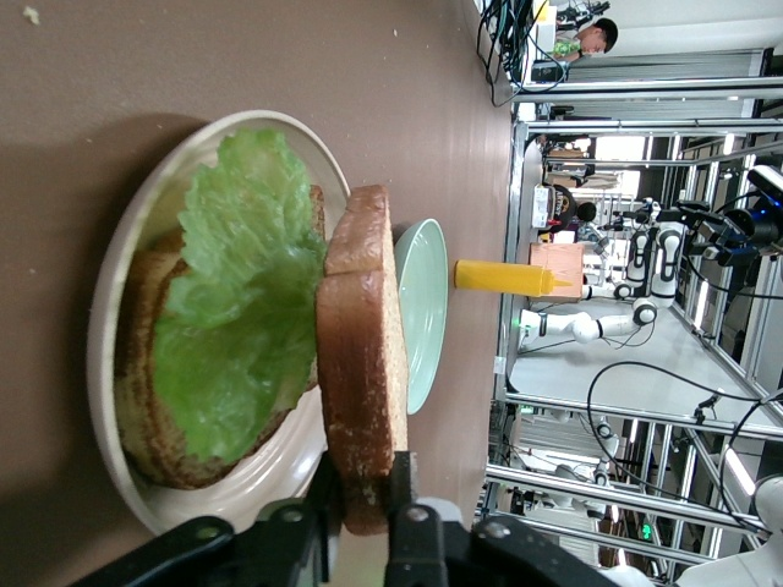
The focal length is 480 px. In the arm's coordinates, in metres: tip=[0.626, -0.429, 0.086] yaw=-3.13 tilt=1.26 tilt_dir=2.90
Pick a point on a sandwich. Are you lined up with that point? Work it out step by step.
Sandwich: at (280, 355)
Where the gripper would land if it went straight down: (246, 452)
Offset right in the picture: about 0.014 m
Offset up in the picture: about 0.036 m
Picture right, in the arm's axes = (cos(yaw), sin(yaw)) = (cos(-3.13), sin(-3.13)) = (-1.000, -0.012)
Picture up, in the arm's axes = (-sin(yaw), cos(yaw)) = (0.012, -1.000)
Move = offset right * picture right + offset up * picture up = 0.014 * (-1.000, -0.012) + 0.036 * (0.012, -1.000) = (-0.014, -0.036) m
Goal = tip + move = (0.626, -0.429) + (-0.014, -0.036) = (0.612, -0.465) m
Length of the move = sqrt((-0.014)^2 + (-0.036)^2) = 0.039 m
Lined up (within 0.02 m)? 0.039 >= 0.02, so no
